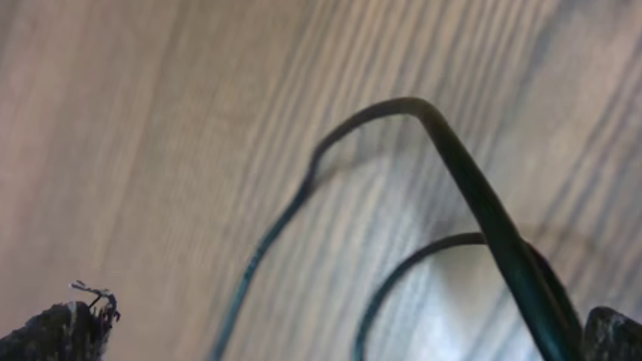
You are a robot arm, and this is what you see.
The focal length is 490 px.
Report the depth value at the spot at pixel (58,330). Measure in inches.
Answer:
3.3 inches
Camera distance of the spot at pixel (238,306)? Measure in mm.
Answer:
263 millimeters
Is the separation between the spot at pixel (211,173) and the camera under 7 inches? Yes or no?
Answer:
no
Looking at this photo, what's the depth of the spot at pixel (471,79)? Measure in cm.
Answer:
20.7 centimeters
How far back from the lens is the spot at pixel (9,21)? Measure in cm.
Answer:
37.7 centimeters
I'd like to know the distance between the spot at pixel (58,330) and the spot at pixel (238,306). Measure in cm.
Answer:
18.5 centimeters
